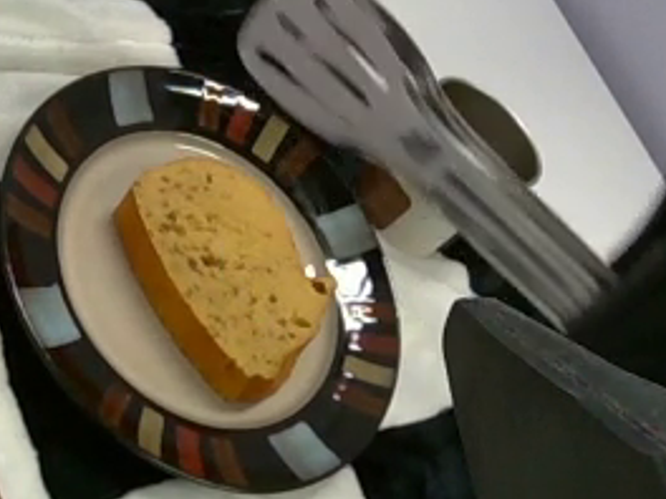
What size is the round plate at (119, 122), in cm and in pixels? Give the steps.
Real span ≈ 21.9 cm
Opposite edges: (96, 73), (303, 486)
Span in pixels = √((303 − 96)² + (486 − 73)²) = 462 px
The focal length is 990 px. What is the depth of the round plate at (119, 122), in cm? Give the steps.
Distance from the camera = focal length × real span ÷ span in pixels = 990 × 21.9 ÷ 462 = 46.9 cm
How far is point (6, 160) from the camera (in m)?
0.434
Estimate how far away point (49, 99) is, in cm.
46.1
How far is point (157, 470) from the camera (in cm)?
41.7
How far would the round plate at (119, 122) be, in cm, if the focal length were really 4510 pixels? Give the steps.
Distance from the camera = focal length × real span ÷ span in pixels = 4510 × 21.9 ÷ 462 = 213.8 cm
